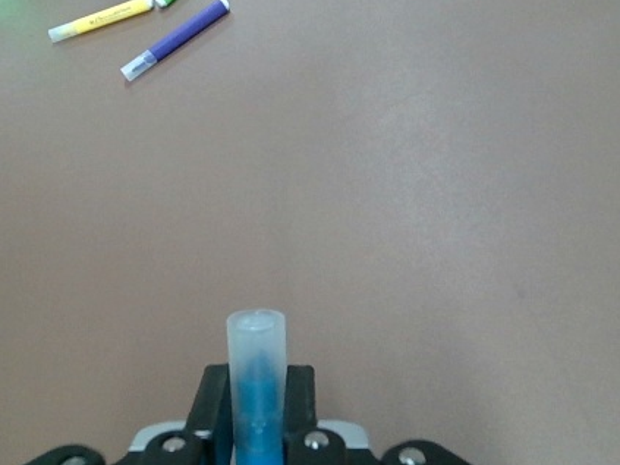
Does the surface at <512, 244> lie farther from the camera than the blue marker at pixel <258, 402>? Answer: yes
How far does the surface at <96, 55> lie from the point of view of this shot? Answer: approx. 607 mm
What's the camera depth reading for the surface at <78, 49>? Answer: approx. 625 mm
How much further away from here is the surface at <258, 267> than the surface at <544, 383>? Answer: approx. 89 mm
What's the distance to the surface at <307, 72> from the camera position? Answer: approx. 493 mm
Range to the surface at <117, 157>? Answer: approx. 502 mm
